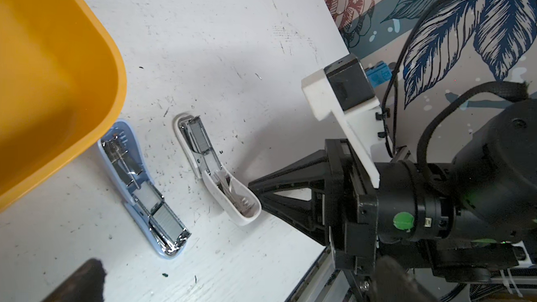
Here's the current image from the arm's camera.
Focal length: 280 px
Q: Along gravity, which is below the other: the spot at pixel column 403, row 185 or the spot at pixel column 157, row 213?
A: The spot at pixel column 157, row 213
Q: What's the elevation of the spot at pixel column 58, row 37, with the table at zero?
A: 2.9 centimetres
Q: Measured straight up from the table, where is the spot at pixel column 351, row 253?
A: 10.3 centimetres
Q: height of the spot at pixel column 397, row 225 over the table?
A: 12.7 centimetres
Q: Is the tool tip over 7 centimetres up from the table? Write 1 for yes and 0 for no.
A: 1
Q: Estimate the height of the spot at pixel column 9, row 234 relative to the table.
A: 0.0 centimetres
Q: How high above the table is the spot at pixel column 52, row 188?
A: 0.0 centimetres
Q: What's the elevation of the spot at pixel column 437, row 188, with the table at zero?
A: 15.8 centimetres
